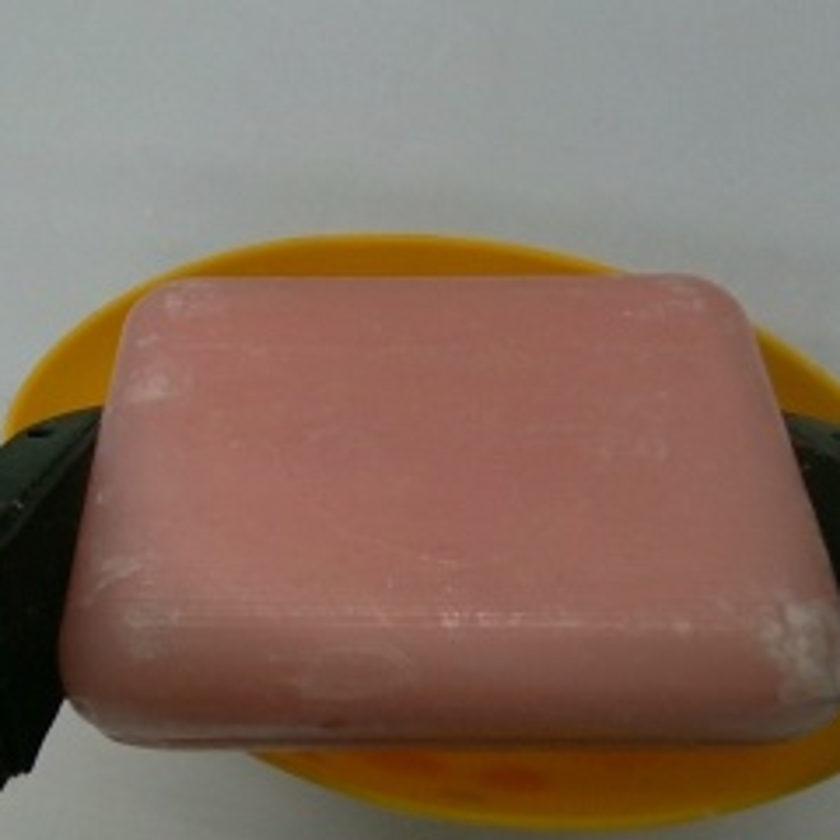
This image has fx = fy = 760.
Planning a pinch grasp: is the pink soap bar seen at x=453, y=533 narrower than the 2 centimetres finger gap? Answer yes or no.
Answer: no
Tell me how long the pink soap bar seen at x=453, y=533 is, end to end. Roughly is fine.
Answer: 7 centimetres
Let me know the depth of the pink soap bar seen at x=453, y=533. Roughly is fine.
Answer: 7 centimetres
